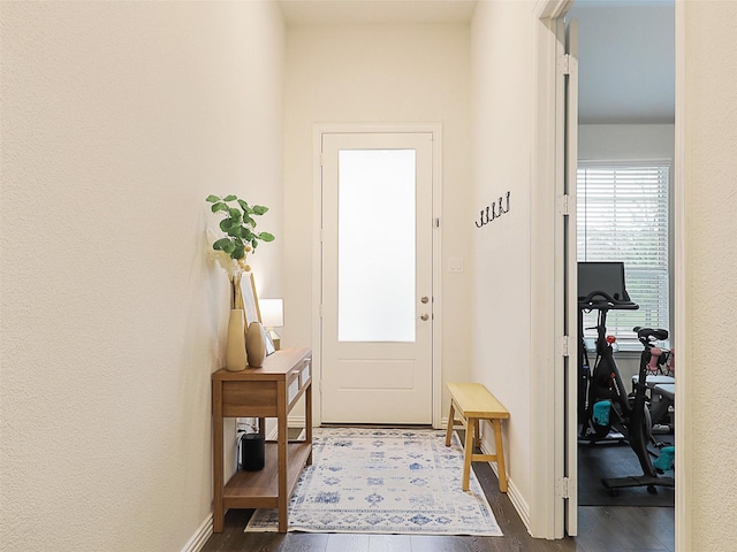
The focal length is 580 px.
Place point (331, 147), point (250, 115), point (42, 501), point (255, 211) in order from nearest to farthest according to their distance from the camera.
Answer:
1. point (42, 501)
2. point (255, 211)
3. point (250, 115)
4. point (331, 147)

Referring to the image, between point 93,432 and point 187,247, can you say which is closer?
point 93,432

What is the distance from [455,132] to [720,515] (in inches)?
152

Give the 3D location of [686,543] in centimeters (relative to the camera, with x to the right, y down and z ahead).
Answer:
(74, 62, 135)

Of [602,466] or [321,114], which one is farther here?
[321,114]

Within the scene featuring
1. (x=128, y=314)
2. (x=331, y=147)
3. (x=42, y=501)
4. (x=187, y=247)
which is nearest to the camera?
(x=42, y=501)

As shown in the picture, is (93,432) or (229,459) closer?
(93,432)

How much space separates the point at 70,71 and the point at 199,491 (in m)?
1.77

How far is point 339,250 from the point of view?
476cm

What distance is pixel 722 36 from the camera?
1236 mm

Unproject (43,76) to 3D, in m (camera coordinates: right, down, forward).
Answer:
(-0.77, -0.47, 1.38)

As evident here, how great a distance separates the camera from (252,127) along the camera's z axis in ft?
11.7

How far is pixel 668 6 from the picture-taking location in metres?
3.91

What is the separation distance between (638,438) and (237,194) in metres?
2.65

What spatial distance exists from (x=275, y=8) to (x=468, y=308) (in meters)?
2.71

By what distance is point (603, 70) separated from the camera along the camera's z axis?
4715mm

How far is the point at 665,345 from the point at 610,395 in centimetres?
185

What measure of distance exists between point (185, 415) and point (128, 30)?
1422mm

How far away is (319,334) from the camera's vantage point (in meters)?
4.74

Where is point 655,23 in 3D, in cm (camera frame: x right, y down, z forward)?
(199, -175, 406)

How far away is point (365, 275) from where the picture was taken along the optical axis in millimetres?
4750

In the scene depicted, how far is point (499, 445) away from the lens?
327 centimetres

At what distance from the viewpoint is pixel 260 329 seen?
2873 millimetres
